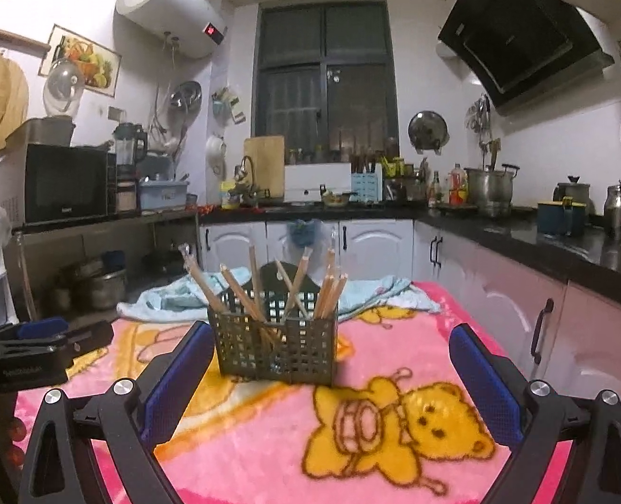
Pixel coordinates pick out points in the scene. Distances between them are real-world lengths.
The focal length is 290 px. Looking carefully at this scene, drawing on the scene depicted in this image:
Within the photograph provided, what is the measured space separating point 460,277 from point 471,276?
0.092 meters

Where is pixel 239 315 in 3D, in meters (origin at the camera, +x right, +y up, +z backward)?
(-0.095, -0.085, -0.376)

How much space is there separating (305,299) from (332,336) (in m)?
0.087

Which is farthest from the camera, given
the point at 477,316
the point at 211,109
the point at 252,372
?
the point at 211,109

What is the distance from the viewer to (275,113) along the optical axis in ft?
7.316

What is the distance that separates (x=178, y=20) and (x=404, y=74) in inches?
65.52

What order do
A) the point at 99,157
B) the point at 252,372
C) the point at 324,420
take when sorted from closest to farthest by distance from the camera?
the point at 324,420
the point at 252,372
the point at 99,157

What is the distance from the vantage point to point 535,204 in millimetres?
1079

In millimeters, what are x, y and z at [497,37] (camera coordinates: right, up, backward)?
(809, 954, -818)

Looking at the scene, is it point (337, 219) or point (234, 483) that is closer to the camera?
point (234, 483)

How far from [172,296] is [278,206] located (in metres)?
1.502

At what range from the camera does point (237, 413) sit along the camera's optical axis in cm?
31.6

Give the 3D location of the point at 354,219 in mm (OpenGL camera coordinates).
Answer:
(236, 178, -1559)

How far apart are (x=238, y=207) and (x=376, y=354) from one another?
183.1cm

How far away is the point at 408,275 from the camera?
61.50 inches

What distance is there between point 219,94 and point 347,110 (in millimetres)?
1008

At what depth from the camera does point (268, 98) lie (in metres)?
2.217

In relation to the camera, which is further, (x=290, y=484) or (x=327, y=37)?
(x=327, y=37)

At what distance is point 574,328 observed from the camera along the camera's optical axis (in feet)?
0.961

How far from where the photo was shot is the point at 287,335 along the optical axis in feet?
1.203

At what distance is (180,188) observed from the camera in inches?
61.11

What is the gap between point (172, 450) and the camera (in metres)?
0.239

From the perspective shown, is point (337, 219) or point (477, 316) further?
point (337, 219)
